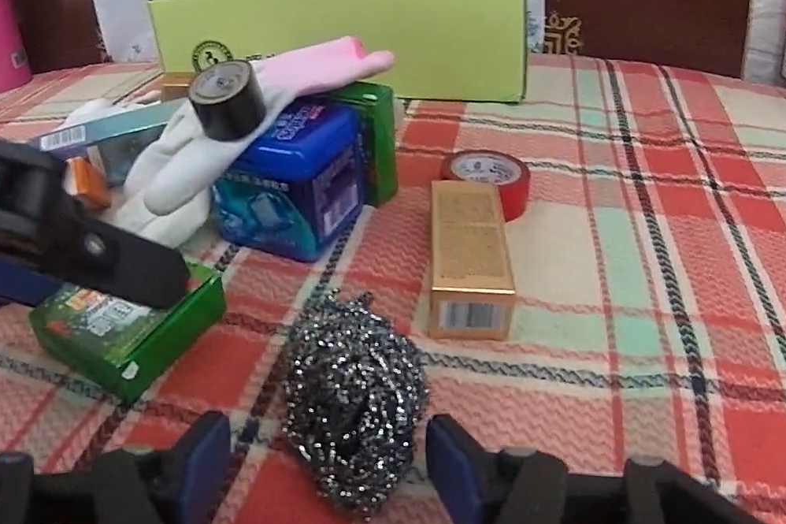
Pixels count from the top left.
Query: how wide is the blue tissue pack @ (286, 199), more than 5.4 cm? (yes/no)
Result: Yes.
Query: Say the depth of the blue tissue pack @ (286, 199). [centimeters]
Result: Roughly 24.7 cm.
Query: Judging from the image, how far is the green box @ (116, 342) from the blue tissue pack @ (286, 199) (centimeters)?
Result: Roughly 9.4 cm.
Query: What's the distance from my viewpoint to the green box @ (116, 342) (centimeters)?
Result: Roughly 20.0 cm.
